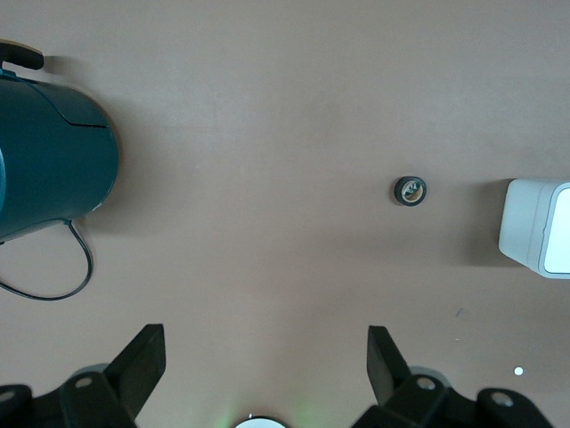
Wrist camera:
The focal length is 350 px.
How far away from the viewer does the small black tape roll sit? Around 605 mm
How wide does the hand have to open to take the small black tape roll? Around 54 mm
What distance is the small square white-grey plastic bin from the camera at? Around 536 mm
